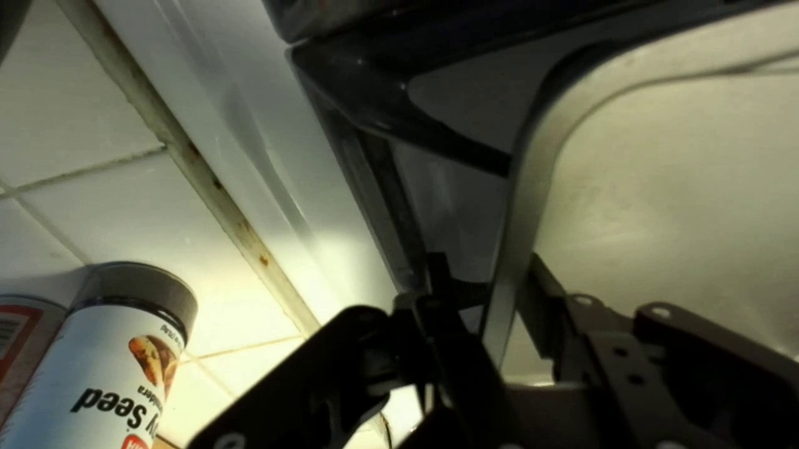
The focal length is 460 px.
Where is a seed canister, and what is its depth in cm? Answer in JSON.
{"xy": [90, 406], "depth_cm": 14.2}
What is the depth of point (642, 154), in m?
0.17
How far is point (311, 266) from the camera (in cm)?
20.1
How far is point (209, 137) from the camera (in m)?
0.15
